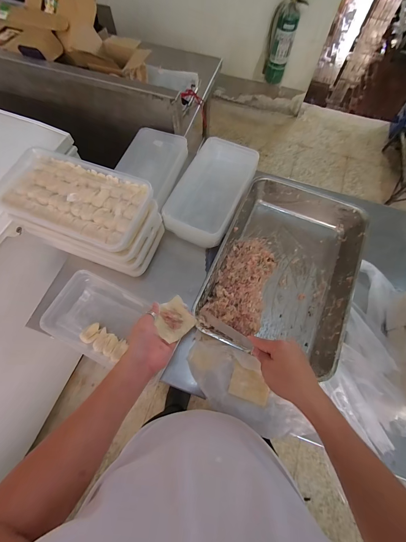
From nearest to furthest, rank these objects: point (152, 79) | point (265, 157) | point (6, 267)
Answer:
point (6, 267)
point (152, 79)
point (265, 157)

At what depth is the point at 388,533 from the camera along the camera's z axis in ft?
0.914

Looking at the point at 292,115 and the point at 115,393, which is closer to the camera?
the point at 115,393

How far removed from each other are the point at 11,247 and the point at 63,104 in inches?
27.20

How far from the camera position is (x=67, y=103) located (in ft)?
3.140

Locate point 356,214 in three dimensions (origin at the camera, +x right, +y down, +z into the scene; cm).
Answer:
(42.9, -15.8, 65.9)

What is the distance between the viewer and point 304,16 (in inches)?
64.62

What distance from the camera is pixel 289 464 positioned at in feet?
4.222

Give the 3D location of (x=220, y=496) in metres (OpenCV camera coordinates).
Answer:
(0.019, 0.245, 0.256)

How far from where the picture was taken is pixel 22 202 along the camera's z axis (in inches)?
20.37

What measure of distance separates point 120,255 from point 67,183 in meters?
0.201

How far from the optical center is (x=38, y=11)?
3.276ft

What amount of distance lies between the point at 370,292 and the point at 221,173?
53.9 centimetres

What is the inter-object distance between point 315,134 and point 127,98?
6.695ft

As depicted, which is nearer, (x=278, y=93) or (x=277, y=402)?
(x=277, y=402)

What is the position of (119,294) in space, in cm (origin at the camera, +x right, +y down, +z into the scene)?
(-22.3, 6.3, 62.9)

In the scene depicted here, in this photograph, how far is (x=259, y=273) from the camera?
61.4 centimetres

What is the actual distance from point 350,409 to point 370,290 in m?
0.292

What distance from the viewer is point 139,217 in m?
0.500

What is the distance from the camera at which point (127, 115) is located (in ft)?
2.981

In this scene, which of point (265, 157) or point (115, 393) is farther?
point (265, 157)

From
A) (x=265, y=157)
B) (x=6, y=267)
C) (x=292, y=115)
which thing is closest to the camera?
(x=6, y=267)

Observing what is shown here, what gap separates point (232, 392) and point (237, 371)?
5.2 cm
